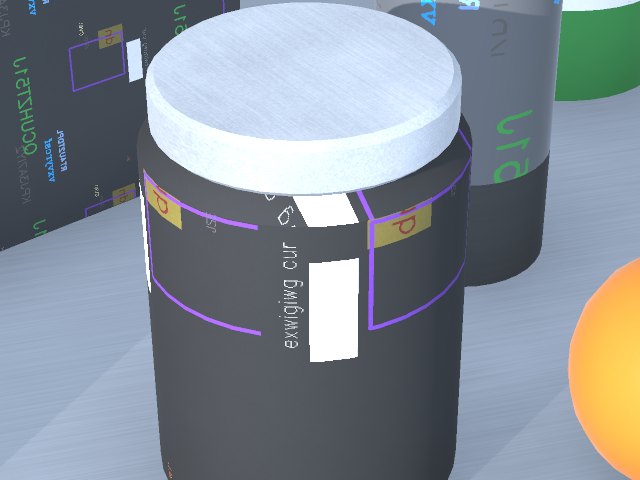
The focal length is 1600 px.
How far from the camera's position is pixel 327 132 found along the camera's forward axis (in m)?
0.37

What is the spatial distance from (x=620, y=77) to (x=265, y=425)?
0.983 ft

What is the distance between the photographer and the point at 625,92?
0.65 m

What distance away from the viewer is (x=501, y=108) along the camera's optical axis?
50.3 centimetres

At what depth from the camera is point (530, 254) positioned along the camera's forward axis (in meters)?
0.55

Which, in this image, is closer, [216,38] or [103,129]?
[216,38]

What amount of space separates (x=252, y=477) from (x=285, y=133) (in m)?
0.10

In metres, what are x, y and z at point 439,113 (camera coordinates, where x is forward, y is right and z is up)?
(0.380, 0.028, 0.030)

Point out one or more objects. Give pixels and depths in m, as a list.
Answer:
- jar (305, 245): 0.375 m

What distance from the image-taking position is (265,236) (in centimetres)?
37.5

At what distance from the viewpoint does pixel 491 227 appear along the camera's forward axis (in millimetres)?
528

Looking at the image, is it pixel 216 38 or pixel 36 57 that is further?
pixel 36 57

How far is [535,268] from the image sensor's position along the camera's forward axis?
54.8 centimetres

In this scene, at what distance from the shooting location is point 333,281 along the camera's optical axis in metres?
0.38

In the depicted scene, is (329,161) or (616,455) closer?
(329,161)

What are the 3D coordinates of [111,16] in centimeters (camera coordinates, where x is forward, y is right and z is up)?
(54.4, -7.1, 7.6)

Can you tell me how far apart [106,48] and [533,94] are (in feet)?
0.49

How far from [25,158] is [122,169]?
0.04 metres
